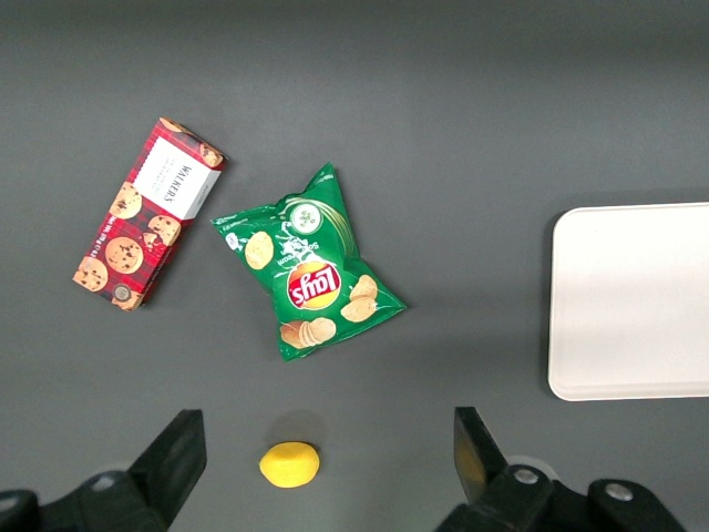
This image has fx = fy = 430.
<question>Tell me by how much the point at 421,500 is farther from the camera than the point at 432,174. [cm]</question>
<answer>8.2 centimetres</answer>
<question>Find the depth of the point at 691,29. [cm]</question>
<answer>49.7 centimetres</answer>
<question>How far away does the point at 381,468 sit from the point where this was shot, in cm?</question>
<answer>59.7 centimetres</answer>
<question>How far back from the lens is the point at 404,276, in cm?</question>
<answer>54.9 centimetres</answer>
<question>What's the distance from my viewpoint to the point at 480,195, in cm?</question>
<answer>53.0 centimetres</answer>
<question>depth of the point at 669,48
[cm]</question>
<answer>50.0 centimetres</answer>
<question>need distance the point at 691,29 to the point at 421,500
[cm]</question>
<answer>68.2 centimetres</answer>
